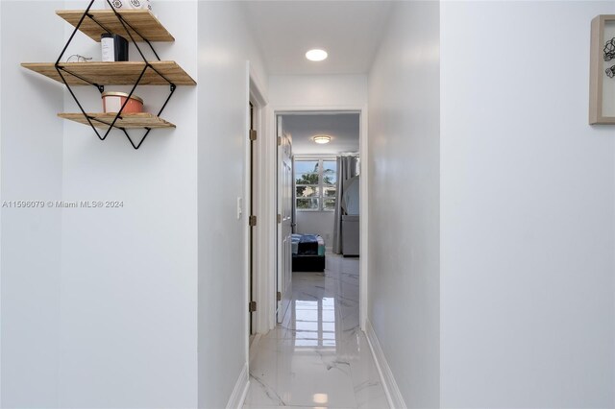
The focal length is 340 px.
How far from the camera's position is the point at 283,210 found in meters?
3.54

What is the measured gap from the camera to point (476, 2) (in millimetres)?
1279

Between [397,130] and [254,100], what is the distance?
1377mm

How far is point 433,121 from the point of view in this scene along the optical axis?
4.40 ft

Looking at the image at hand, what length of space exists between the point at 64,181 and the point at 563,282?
2031 mm

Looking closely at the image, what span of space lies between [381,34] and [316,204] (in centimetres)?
624

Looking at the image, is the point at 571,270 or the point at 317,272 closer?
the point at 571,270

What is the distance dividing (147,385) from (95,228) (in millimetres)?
686

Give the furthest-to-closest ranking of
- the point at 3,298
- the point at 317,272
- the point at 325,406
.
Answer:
the point at 317,272 > the point at 325,406 > the point at 3,298

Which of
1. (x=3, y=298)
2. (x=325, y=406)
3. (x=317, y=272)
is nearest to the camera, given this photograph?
(x=3, y=298)

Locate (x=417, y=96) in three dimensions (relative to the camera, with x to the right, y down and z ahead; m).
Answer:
(0.50, -0.49, 1.55)

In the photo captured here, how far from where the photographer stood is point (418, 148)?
153cm

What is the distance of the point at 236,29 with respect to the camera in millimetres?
1947

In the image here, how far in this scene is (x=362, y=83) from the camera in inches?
123

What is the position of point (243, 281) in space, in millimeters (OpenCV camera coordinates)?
(-406, 492, 2168)

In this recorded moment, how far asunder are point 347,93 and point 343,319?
221 centimetres

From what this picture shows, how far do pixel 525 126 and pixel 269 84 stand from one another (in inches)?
92.3

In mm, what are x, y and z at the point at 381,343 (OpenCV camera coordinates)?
(520, 969, 2379)

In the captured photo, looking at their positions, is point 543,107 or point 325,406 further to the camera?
point 325,406

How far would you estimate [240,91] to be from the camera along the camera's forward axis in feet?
6.73

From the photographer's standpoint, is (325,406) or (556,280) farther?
(325,406)

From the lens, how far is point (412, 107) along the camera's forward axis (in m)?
1.63

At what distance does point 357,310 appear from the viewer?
371 cm
